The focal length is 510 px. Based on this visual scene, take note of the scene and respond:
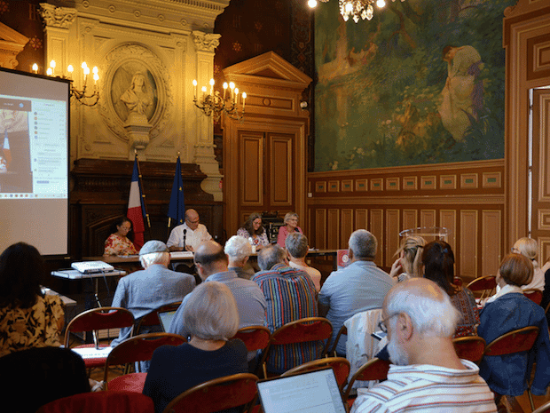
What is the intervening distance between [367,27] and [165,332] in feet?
29.4

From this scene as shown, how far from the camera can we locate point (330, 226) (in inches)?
440

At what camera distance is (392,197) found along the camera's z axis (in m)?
9.85

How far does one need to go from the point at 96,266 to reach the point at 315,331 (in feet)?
9.38

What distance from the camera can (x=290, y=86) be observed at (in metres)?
10.9

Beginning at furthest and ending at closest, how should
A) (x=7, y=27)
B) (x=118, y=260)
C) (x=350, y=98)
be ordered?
1. (x=350, y=98)
2. (x=7, y=27)
3. (x=118, y=260)

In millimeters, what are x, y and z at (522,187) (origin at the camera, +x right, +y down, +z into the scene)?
(3769, -283, 7704)

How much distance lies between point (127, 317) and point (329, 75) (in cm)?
874

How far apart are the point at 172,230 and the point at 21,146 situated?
3.14 m

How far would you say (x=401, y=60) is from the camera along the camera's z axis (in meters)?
9.64

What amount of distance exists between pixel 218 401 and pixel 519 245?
3828 mm

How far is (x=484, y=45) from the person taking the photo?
824 cm

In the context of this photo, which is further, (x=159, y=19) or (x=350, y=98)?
(x=350, y=98)

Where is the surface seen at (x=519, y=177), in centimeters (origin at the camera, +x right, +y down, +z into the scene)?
(373, -45, 774)

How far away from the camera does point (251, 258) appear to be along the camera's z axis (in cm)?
745

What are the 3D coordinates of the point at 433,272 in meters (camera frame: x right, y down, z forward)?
(1.00, 0.41, 3.19)

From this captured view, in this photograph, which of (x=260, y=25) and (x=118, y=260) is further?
(x=260, y=25)

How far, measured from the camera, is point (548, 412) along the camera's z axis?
183cm

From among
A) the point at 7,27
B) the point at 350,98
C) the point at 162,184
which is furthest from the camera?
the point at 350,98

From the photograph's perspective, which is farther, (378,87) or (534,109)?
(378,87)

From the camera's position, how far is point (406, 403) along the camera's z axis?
50.4 inches

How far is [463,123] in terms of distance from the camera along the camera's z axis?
857 cm

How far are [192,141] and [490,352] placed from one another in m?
7.32
